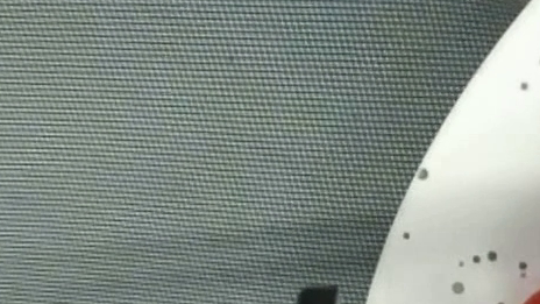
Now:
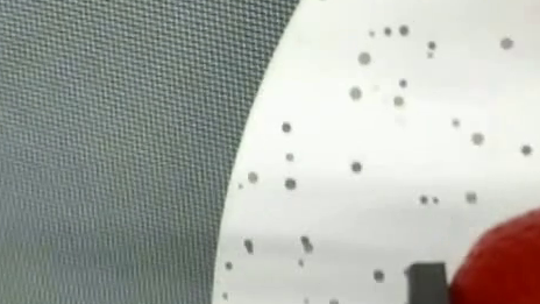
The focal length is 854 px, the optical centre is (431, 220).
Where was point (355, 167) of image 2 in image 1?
out of view
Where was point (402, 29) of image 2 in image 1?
[487, 256]
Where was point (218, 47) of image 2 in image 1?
[293, 248]
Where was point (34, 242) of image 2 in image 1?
out of view
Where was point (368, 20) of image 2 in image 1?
[452, 252]
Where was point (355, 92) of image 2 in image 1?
out of view
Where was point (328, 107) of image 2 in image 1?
out of view
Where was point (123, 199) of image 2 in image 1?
out of view
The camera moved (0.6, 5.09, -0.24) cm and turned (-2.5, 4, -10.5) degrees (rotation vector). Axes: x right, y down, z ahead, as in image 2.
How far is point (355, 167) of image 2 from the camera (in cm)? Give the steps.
Match in image 1: out of view, so can't triangulate
Estimated depth ≈ 23.5 cm
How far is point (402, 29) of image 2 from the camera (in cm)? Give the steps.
Match in image 1: (487, 256)
Lens distortion: small
With the camera's turn undone = (487, 256) rotated by (2.5, -4, 10.5) degrees = (424, 223)
Parallax in y = 223 − 29 = 194 px
Pixels from centre = 223 − 220 = 3 px
Depth = (focal length × move down − pixels from centre × move ahead) ÷ parallax = (854 × 5.09 − 3 × (-0.24)) ÷ 194 = (4346.86 − (-0.72)) ÷ 194 = 4347.58 ÷ 194 = 22.4 cm
